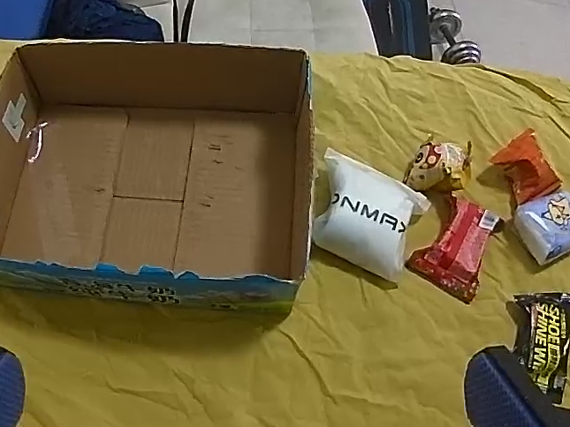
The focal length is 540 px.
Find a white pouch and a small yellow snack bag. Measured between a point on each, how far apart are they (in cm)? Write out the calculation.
White pouch: at (367, 217), depth ~ 52.8 cm
Small yellow snack bag: at (438, 164), depth ~ 57.0 cm
Difference in the image plane ~ 10.7 cm
Depth difference = 57.0 - 52.8 = 4.2 cm
Total distance = sqrt(difference in the image plane**2 + depth difference**2) = sqrt(10.7**2 + 4.2**2) = 11.5 cm
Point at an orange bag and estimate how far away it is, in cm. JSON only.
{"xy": [524, 167], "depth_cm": 57.6}
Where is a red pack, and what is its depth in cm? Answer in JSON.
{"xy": [455, 250], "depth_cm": 53.1}
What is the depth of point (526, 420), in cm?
8.8
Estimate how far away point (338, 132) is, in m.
0.63
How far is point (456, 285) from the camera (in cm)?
53.0
